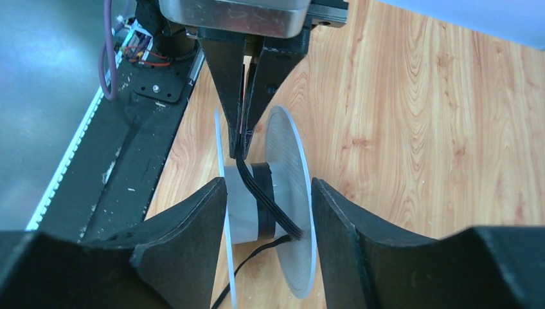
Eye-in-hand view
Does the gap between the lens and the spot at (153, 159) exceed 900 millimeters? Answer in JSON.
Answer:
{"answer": false}
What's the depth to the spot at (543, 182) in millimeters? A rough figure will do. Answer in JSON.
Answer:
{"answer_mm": 478}
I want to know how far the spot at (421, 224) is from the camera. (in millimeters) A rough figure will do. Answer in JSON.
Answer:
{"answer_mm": 421}
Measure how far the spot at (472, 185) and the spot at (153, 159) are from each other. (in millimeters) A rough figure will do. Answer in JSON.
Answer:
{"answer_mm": 509}
